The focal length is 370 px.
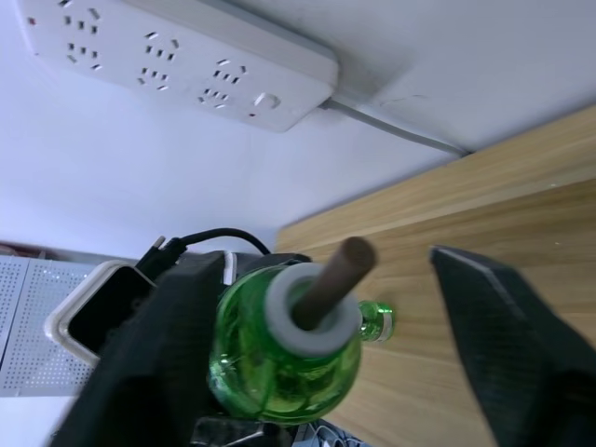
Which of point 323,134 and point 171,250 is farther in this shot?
point 323,134

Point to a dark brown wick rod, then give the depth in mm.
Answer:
(332, 280), 81 mm

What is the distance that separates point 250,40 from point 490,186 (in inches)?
10.20

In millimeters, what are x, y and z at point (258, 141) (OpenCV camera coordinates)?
(-41, -85, 373)

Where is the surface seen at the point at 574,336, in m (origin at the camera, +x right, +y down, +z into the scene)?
(0.050, 0.020, 0.065)

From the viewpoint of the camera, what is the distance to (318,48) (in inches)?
9.36

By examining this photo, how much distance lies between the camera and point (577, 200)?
0.28 metres

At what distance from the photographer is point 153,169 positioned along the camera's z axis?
46.6cm

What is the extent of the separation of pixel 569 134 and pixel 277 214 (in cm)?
45.3

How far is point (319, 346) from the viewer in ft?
0.29

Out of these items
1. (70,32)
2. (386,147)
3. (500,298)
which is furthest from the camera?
(386,147)

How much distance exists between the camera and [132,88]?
0.836ft

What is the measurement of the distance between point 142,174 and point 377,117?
32.5cm

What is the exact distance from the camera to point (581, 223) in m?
0.27

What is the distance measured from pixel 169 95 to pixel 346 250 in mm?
234

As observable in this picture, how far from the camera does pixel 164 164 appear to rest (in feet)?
1.46

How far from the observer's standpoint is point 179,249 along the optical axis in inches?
8.75

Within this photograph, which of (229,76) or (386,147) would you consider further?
(386,147)
